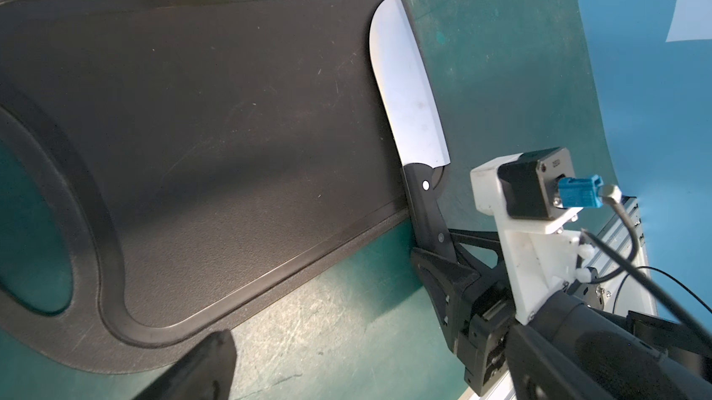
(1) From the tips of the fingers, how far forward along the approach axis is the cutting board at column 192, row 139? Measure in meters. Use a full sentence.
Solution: Counting only the direction the gripper points, the cutting board at column 192, row 139 is ahead of the jaw tips by 0.100 m.
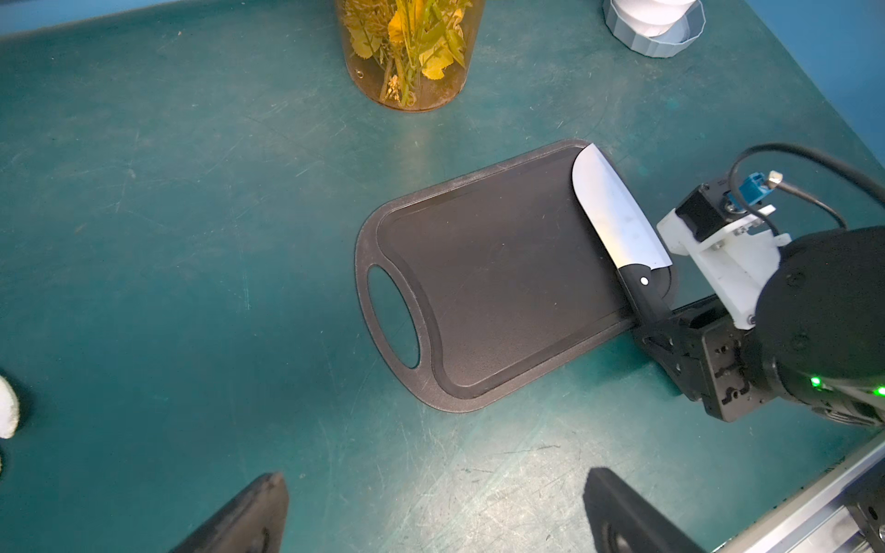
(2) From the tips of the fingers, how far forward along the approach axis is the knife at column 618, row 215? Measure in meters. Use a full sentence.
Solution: Counting only the direction the gripper points, the knife at column 618, row 215 is ahead of the jaw tips by 0.258 m.
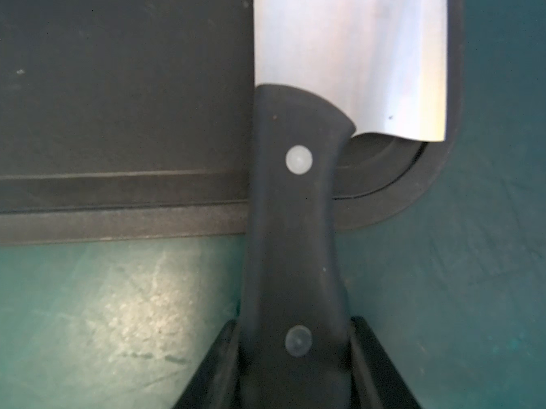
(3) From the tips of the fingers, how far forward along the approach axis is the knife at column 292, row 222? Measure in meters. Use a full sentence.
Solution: Counting only the direction the gripper points, the knife at column 292, row 222 is ahead of the jaw tips by 0.009 m.
